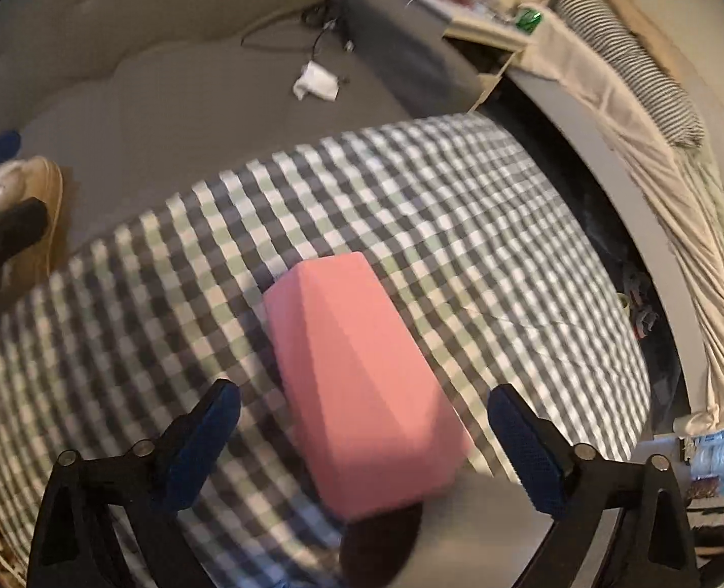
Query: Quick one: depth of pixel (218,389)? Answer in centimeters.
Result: 9.6cm
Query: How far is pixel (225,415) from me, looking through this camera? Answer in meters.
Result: 0.096m
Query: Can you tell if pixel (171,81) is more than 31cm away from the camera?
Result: yep
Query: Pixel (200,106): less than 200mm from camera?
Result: nope
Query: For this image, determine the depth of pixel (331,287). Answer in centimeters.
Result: 11.6cm
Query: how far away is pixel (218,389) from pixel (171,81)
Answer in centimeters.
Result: 65.7cm
